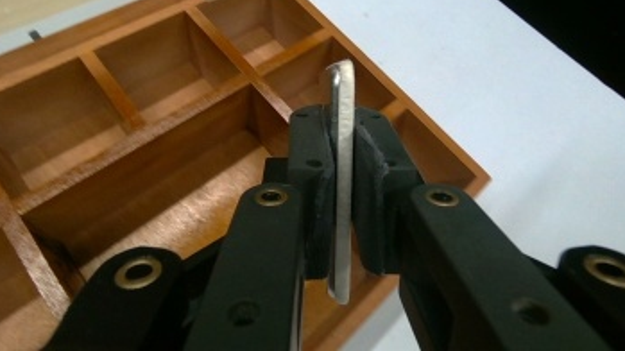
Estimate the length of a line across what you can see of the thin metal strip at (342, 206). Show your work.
Actual size ≈ 6.2 cm
Edges: (342, 61), (342, 303)
Apparent size = 303 - 61 = 242 px
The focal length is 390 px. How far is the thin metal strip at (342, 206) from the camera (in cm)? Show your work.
Depth = focal length · actual size / apparent size = 390 · 6.2 / 242 = 10.0 cm
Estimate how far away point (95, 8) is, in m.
0.274
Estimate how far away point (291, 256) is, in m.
0.061
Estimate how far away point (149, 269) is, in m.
0.062
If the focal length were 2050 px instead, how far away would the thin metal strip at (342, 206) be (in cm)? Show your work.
Depth = focal length · actual size / apparent size = 2050 · 6.2 / 242 = 52.5 cm
